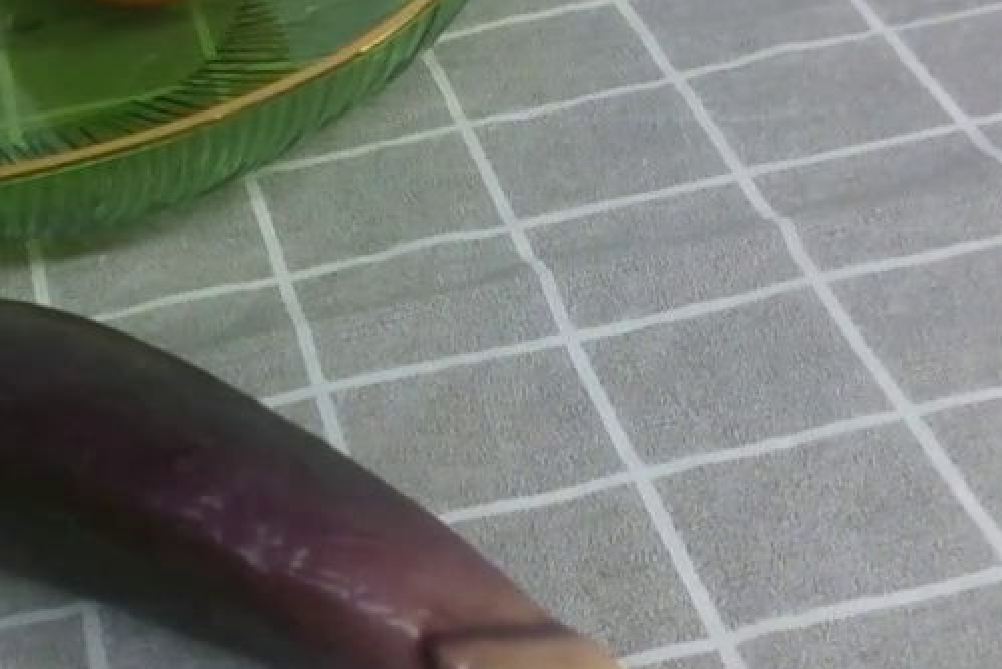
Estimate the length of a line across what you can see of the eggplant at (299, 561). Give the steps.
Actual span: about 3.3 cm
Endpoints: (255, 660), (346, 459)
Span in pixels = sqrt((346 - 255)^2 + (660 - 459)^2) = 221 px
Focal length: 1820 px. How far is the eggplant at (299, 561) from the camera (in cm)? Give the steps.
Distance = focal length * actual span / span in pixels = 1820 * 3.3 / 221 = 27.2 cm
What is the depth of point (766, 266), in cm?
34.5
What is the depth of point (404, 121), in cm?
39.6
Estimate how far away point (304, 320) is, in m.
0.350
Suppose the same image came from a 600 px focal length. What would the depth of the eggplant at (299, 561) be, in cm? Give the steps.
Distance = focal length * actual span / span in pixels = 600 * 3.3 / 221 = 9.0 cm
